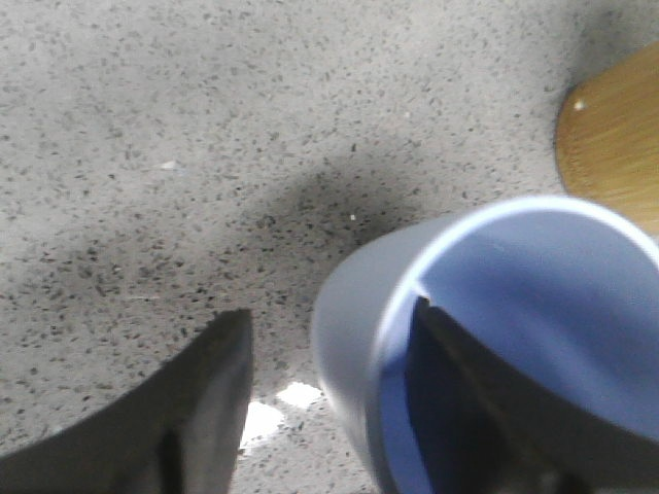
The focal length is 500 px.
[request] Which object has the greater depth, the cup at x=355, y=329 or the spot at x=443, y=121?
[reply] the spot at x=443, y=121
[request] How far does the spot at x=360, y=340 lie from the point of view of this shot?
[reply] roughly 0.107 m
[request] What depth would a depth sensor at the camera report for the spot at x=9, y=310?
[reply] roughly 0.170 m
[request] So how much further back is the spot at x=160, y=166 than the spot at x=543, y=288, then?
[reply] roughly 0.045 m
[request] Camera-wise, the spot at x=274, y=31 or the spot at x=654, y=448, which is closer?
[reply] the spot at x=654, y=448
